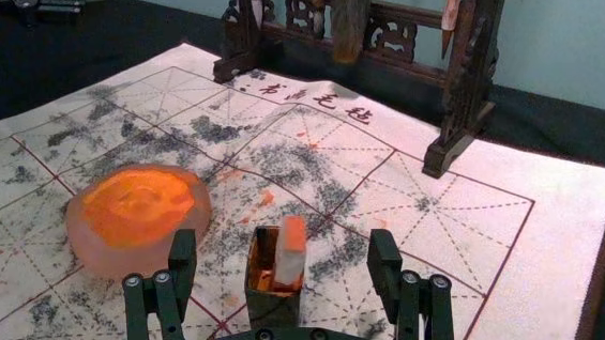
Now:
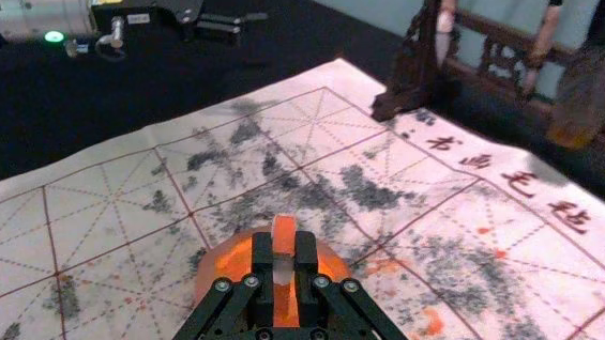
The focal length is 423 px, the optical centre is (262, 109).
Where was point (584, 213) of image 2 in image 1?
[368, 112]
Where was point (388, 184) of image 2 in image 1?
[230, 123]
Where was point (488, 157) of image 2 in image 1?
[305, 91]
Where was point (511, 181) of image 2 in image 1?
[320, 101]
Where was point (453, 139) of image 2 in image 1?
[279, 85]
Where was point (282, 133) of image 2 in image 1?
[137, 104]
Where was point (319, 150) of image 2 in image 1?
[171, 111]
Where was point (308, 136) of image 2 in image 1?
[161, 103]
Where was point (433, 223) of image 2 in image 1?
[264, 138]
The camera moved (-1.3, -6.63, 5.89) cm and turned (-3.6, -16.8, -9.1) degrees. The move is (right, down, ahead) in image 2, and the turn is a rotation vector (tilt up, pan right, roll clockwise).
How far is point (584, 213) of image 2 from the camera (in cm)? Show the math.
Same point in image 1: (368, 112)
Lens distortion: small
With the camera's turn undone = (368, 112) rotated by (3.6, 16.8, 9.1) degrees = (514, 114)
Disparity in y = 114 - 213 = -99 px
Pixels from centre = 114 - 109 = 5 px
Depth = (focal length * move down - pixels from centre * move ahead) / disparity = (423 * (-6.63) - 5 * 5.89) / (-99) = (-2804.49 - 29.45) / (-99) = -2833.94 / (-99) = 28.6 cm
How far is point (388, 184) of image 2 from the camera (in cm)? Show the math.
Same point in image 1: (230, 123)
Lens distortion: small
With the camera's turn undone = (230, 123) rotated by (3.6, 16.8, 9.1) degrees = (355, 101)
Disparity in y = 101 - 184 = -83 px
Pixels from centre = 101 - 109 = -8 px
Depth = (focal length * move down - pixels from centre * move ahead) / disparity = (423 * (-6.63) - (-8) * 5.89) / (-83) = (-2804.49 - (-47.12)) / (-83) = -2757.37 / (-83) = 33.2 cm
